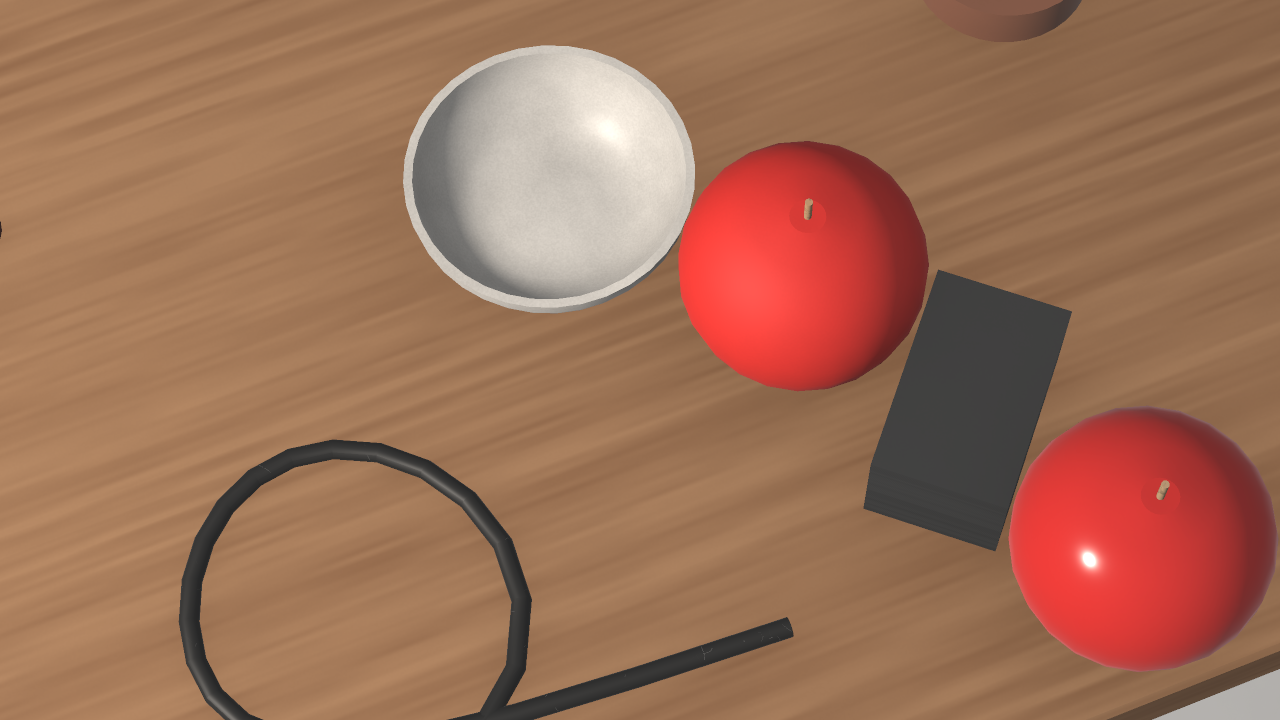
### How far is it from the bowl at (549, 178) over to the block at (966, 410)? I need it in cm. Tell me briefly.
Close to 17.3 centimeters.

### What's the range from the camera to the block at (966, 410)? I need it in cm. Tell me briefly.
Close to 98.0 centimeters.

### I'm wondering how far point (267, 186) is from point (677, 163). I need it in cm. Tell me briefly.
Estimated: 14.3 centimeters.

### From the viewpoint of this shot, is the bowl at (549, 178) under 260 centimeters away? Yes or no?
yes

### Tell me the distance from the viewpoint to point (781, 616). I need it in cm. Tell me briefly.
About 99.7 centimeters from the camera.

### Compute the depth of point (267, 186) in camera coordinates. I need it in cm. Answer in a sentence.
Point (267, 186) sits about 105.9 centimeters away.

